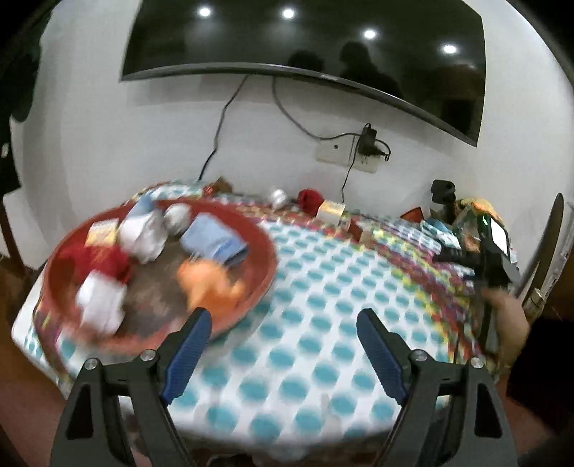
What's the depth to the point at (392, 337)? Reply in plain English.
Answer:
The point at (392, 337) appears at a camera distance of 8.0cm.
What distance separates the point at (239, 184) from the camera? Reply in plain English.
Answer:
The range from the camera to the point at (239, 184) is 55.7cm.
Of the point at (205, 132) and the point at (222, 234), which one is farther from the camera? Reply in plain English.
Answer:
Of the point at (222, 234) and the point at (205, 132), the one with the larger depth is the point at (205, 132).
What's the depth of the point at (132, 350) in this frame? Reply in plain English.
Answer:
The point at (132, 350) appears at a camera distance of 12.3cm.
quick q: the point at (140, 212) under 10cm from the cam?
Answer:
No
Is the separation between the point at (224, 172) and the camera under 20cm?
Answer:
No
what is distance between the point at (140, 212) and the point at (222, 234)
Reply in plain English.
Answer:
The estimated distance from the point at (222, 234) to the point at (140, 212) is 15.5cm.
